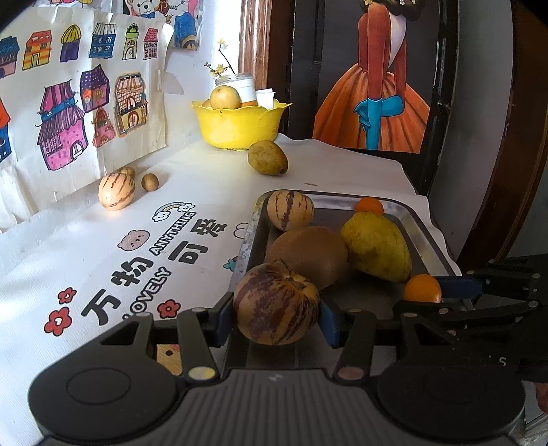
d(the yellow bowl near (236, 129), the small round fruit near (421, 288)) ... 16.2 inches
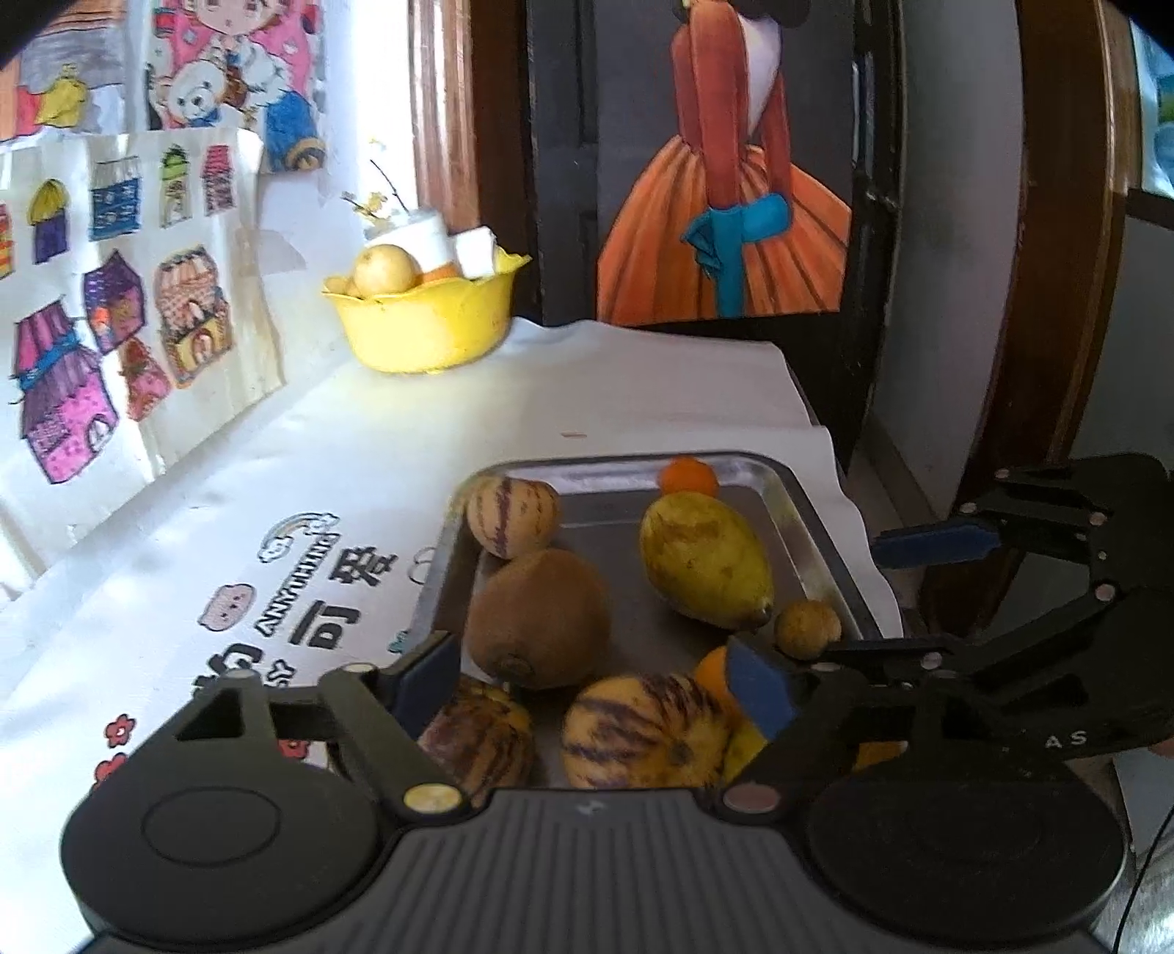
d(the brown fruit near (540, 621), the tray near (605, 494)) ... 5.5 inches
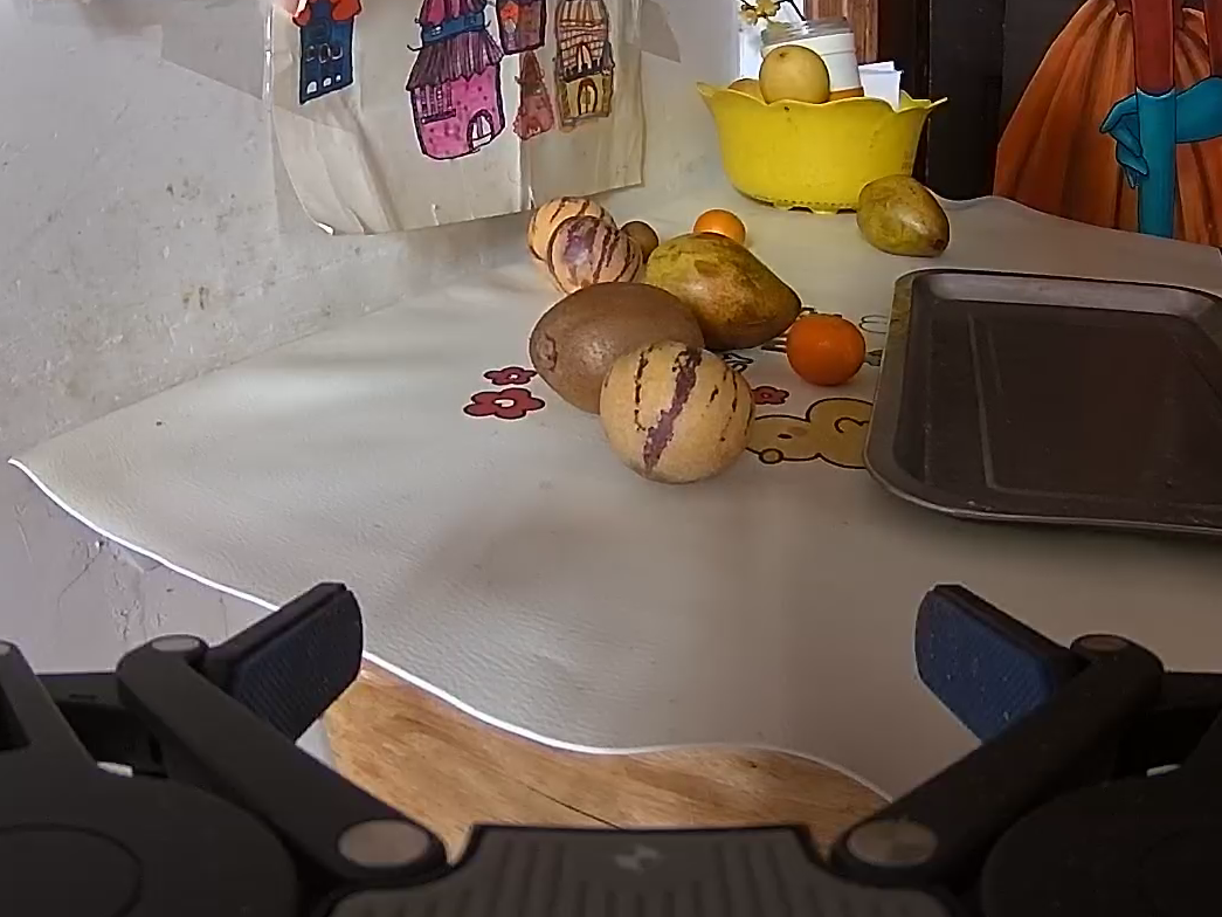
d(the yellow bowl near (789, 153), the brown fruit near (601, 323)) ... 16.4 inches
